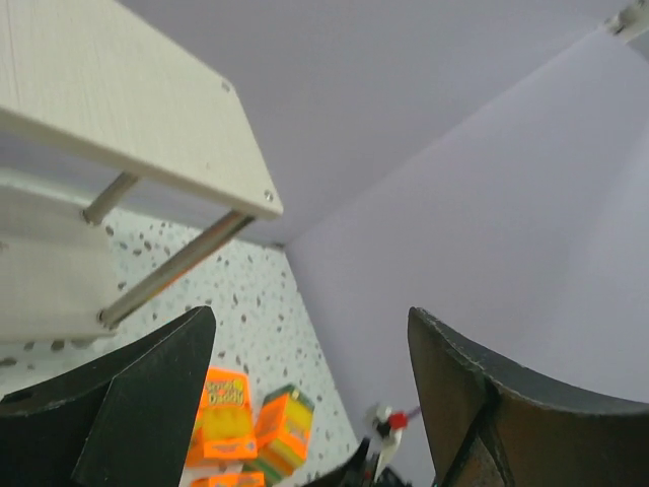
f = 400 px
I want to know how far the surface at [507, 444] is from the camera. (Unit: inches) around 2.6 in
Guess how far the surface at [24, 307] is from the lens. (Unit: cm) around 42.4 cm
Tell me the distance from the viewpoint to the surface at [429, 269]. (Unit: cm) around 93.5 cm
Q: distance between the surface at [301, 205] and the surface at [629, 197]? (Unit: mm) around 689 mm
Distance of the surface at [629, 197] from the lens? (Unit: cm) around 75.8 cm
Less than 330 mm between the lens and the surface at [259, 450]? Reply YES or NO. NO
